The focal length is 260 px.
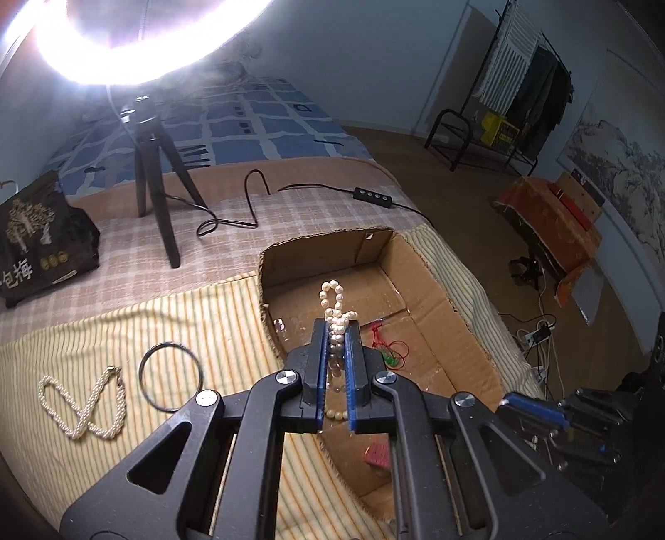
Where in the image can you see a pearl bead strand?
[333,297]

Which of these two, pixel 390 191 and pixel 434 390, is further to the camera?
pixel 390 191

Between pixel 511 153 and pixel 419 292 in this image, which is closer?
pixel 419 292

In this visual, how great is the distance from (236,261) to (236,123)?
1.682ft

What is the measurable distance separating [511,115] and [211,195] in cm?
238.6

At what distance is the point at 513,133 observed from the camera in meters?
1.587

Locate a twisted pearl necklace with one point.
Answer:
(87, 404)

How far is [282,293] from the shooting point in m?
0.274

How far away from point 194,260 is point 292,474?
0.852ft

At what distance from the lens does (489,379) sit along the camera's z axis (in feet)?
0.671

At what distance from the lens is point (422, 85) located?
1532 mm

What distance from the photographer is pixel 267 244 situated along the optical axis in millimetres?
328

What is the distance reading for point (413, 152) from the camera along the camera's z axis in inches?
63.78

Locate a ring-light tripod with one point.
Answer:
[156,187]

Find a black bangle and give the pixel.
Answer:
[171,376]

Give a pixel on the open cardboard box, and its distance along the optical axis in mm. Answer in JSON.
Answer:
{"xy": [431, 311], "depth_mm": 269}

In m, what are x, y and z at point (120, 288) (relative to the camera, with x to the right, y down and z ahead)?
(-0.254, 0.031, 0.227)

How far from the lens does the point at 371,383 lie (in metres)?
0.078

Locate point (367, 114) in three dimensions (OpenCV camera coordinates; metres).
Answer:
(0.250, -1.079, 1.640)

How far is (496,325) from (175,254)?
1.512ft

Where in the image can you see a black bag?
(38, 237)

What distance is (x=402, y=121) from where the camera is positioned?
5.832ft

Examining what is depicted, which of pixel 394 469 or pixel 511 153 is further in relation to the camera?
pixel 511 153
